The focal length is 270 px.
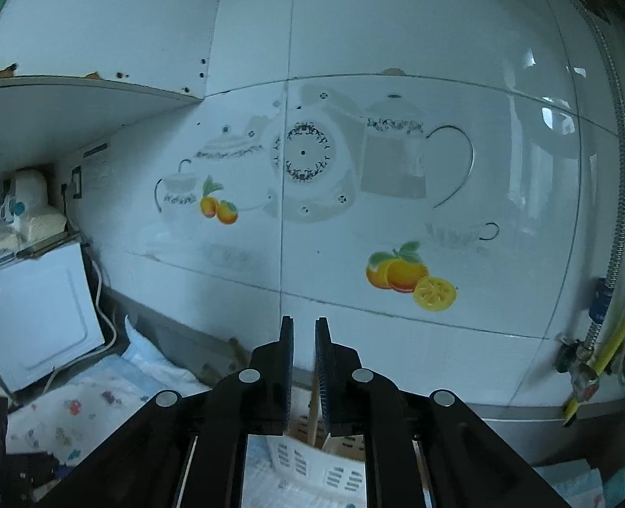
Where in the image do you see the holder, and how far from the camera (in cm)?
[323,471], 20.8 cm

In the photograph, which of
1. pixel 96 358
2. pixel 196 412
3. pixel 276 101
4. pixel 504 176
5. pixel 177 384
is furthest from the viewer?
pixel 96 358

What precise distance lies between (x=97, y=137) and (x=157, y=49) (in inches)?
13.79

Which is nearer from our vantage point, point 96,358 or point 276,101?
point 276,101

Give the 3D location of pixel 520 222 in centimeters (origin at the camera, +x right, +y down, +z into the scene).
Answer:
(20.3, -3.2, 20.2)

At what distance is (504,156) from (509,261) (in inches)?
4.04

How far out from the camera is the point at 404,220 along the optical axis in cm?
24.8

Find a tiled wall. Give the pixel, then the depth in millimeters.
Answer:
(345, 179), 259 millimeters

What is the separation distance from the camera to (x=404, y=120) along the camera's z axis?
0.223m

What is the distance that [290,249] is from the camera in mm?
301

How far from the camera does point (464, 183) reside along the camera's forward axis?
0.217m

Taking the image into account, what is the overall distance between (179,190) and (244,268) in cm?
15.2

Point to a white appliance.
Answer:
(32, 310)

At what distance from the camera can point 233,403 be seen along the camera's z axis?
0.063 m

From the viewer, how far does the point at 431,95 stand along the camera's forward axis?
0.205 m

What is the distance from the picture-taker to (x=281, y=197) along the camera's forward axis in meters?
0.289

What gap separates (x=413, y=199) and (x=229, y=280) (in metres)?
0.249

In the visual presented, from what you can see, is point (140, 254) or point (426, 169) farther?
point (140, 254)

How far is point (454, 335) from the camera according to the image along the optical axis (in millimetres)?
253

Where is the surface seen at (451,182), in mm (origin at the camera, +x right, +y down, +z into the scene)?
(132, -67, 222)
